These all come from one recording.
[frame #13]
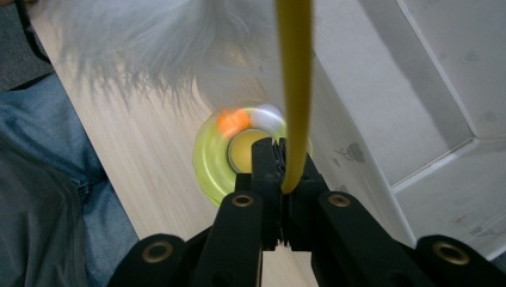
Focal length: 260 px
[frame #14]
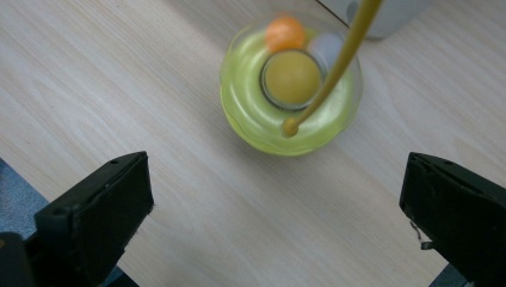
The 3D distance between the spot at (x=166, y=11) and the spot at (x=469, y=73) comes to 0.25 m.
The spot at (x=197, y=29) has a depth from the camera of 0.21 m.
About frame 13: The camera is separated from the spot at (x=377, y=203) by 0.22 m.
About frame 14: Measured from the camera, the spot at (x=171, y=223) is 0.20 m away.
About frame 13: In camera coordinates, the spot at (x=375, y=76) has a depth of 0.41 m.
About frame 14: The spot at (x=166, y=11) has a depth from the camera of 0.21 m.
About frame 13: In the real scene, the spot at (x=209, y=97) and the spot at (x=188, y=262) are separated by 0.35 m, point to point.
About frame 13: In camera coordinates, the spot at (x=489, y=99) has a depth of 0.37 m.
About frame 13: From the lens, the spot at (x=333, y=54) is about 0.41 m away.
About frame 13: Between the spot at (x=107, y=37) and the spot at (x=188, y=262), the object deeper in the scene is the spot at (x=107, y=37).
